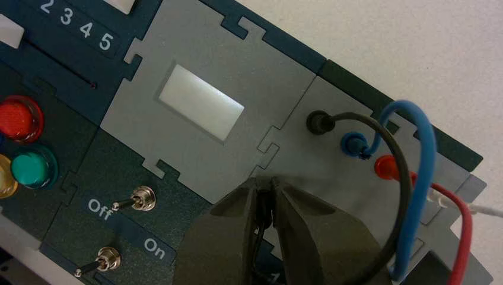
Say the depth of the red plug seen at (387, 168). -> 5.4 in
What's the overall length of the white display seen at (202, 103)? -> 1.9 in
Can I get the width of the white display seen at (202, 103)? -> 1.0 in
Range to the black socket seen at (319, 123)? -> 5.5 in
